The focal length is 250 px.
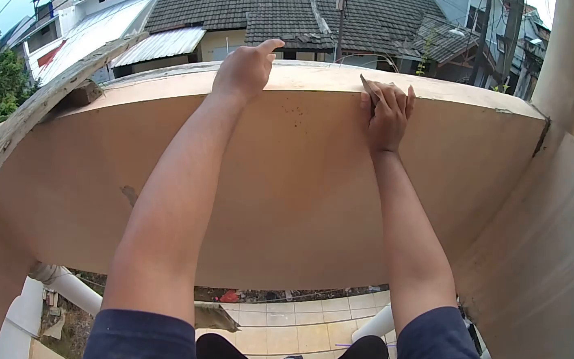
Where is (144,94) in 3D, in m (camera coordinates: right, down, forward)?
(-0.281, -0.164, 0.410)

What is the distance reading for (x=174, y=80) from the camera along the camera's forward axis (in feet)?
1.499

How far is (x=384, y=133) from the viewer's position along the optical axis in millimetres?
412

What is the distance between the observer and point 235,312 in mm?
3246

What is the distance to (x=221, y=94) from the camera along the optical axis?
1.042 ft

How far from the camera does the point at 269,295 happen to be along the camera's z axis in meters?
3.570

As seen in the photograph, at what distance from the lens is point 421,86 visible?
0.462 meters

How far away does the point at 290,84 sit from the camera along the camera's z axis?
16.55 inches

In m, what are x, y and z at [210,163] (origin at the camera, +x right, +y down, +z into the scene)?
(-0.083, -0.017, 0.262)

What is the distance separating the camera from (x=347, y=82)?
0.438 meters

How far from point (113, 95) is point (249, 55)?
33.6cm

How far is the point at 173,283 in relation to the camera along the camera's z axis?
0.622 ft

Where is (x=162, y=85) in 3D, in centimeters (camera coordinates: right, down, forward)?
(-25.8, -19.0, 44.0)
